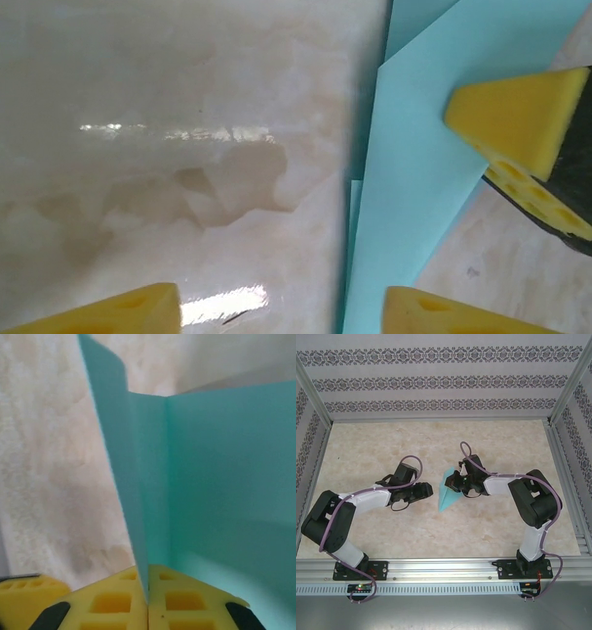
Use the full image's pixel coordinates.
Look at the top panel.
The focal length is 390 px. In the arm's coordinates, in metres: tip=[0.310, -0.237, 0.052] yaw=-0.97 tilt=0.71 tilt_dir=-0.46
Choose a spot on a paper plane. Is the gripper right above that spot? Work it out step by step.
Paper plane: pixel (432, 161)
Going straight down, the gripper lands at: (212, 256)
Offset right in the picture: about 0.086 m
Offset up in the picture: about 0.027 m
Picture right, in the arm's axes = (cos(yaw), sin(yaw)) = (cos(-0.97), sin(-0.97)) = (0.565, -0.825)
Picture up, in the arm's axes = (-sin(yaw), cos(yaw)) = (0.825, 0.565)
Move = offset right * picture right + offset up * picture up = 0.086 * (0.565, -0.825) + 0.027 * (0.825, 0.565) = (0.071, -0.056) m
New position = tip + move = (0.310, -0.237) + (0.071, -0.056) = (0.381, -0.293) m
Length of the move = sqrt(0.071^2 + (-0.056)^2) = 0.090 m
Lined up (within 0.02 m)? 0.090 >= 0.02, so no
